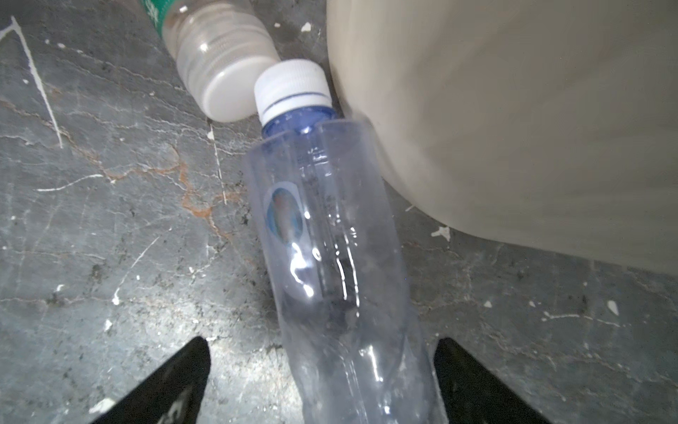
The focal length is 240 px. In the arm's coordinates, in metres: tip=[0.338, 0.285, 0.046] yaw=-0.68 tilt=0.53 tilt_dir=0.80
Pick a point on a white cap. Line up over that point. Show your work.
White cap: pixel (290, 86)
Spot straight below the gripper: (321, 347)
Error right in the picture ≈ -0.012 m
Error up in the picture ≈ 0.094 m
Picture right, in the arm's axes = (cos(yaw), sin(yaw)) = (cos(-0.68), sin(-0.68)) = (0.778, -0.629)
Picture up, in the arm's axes = (-sin(yaw), cos(yaw)) = (0.629, 0.778)
Move = error right * picture right + error up * picture up = -0.012 * (0.778, -0.629) + 0.094 * (0.629, 0.778) = (0.050, 0.081) m
New position = tip + move = (0.338, 0.285) + (0.050, 0.081) = (0.388, 0.366) m
Distance to move = sqrt(0.050^2 + 0.081^2) = 0.095 m
Already lined up (within 0.02 m)? 0.095 >= 0.02, so no
